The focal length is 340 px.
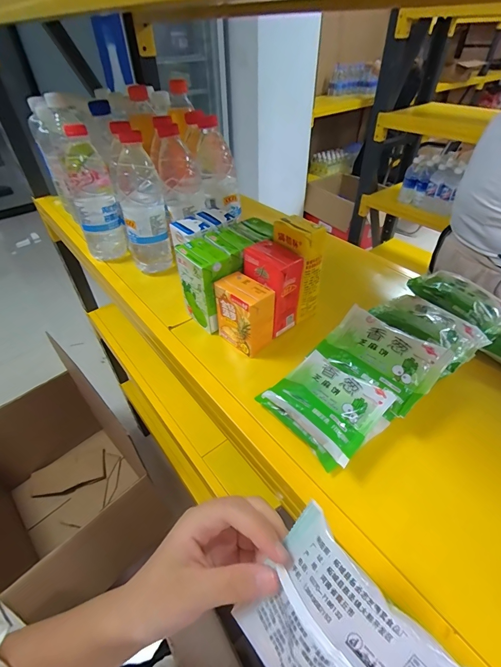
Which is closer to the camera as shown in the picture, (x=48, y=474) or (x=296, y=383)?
(x=296, y=383)

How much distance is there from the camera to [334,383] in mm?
331

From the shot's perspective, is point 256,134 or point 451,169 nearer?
point 451,169

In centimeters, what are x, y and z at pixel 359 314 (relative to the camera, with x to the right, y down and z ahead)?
(12.9, -2.3, 39.6)

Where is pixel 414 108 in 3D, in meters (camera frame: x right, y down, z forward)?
(0.812, -1.114, 1.660)

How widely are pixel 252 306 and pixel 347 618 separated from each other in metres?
0.272

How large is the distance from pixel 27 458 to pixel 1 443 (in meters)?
0.146

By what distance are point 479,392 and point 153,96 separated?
0.757 meters

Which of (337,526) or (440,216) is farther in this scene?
(440,216)

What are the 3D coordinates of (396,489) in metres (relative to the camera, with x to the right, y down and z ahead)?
(0.132, 0.142, 0.304)

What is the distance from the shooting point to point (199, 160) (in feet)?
1.792

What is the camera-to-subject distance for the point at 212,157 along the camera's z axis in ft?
1.841

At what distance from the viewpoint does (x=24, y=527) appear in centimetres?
134.9

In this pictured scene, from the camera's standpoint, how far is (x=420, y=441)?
331 mm

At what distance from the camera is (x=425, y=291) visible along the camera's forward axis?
1.420 feet

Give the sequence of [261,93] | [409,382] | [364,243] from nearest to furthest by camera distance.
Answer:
[409,382] → [261,93] → [364,243]

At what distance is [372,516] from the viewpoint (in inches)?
11.37

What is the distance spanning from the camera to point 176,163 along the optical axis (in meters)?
0.509

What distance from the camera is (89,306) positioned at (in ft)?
3.510

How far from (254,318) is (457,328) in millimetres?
230

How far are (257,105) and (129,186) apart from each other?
7.631 ft

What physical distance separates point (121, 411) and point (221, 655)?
1.350 meters

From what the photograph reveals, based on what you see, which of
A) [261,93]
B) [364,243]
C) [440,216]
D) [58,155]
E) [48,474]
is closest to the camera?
[58,155]
